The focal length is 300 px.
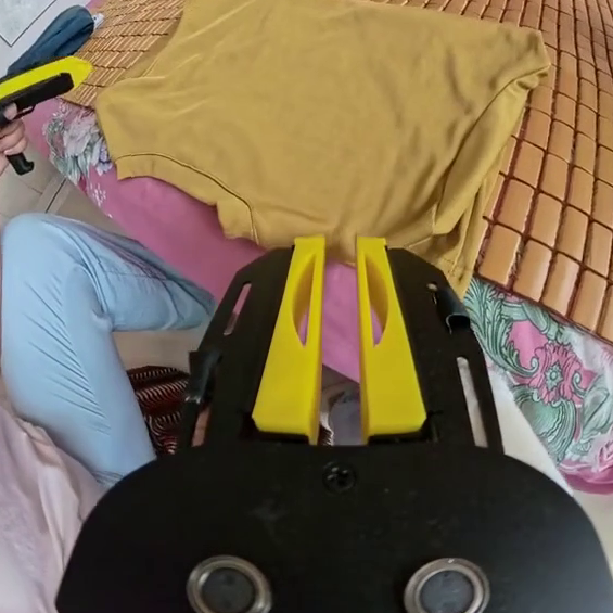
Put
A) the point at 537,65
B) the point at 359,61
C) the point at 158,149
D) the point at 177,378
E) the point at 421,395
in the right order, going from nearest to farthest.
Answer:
the point at 421,395 < the point at 537,65 < the point at 359,61 < the point at 158,149 < the point at 177,378

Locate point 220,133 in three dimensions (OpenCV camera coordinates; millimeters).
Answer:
(-87, -159, 255)

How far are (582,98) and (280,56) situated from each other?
0.327 meters

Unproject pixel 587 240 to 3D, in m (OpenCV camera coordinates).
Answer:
(0.211, -0.038, 0.164)

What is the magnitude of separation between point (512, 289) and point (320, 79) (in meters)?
0.253

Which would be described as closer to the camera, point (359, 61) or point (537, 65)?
point (537, 65)

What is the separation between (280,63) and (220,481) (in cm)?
35.0

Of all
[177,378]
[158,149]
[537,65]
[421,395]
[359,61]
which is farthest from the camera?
[177,378]

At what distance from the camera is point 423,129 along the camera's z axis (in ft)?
0.674

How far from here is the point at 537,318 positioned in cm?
17.5

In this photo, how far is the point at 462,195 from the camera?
177 mm

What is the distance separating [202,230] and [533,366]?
11.17 inches

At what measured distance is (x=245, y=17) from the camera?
28.2cm

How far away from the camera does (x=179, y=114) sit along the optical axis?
10.85 inches

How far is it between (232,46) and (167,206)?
0.220 meters

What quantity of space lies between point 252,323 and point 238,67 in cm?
32.9

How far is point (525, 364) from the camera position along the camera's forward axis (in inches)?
6.83

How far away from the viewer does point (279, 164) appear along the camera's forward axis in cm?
23.4

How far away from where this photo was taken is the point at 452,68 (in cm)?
19.7

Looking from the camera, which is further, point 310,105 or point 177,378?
point 177,378

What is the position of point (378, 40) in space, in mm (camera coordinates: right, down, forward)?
(69, -271, 229)

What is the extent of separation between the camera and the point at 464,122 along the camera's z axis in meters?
0.192

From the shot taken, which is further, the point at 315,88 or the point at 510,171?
the point at 315,88
